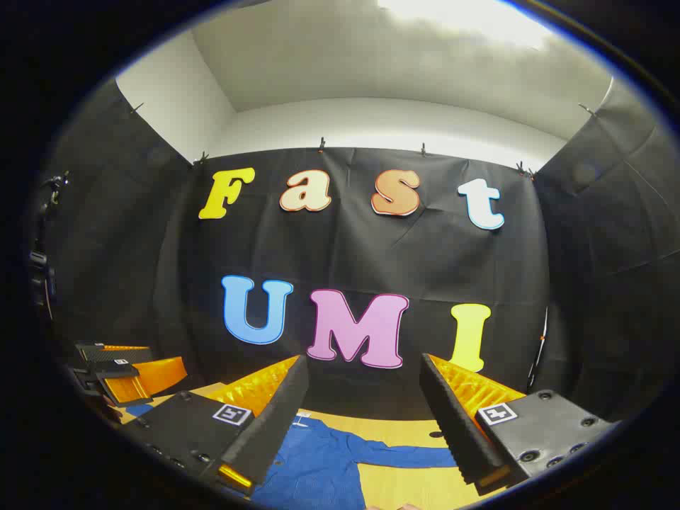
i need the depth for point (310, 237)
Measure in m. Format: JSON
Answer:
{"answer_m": 0.911}
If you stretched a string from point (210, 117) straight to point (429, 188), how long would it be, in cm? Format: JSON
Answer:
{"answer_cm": 255.1}
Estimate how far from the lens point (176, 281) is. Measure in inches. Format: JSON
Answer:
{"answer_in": 37.3}
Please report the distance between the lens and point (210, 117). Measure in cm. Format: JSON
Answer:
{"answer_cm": 178.1}
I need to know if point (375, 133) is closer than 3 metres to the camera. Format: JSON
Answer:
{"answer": true}
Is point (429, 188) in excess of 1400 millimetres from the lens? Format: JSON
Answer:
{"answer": false}
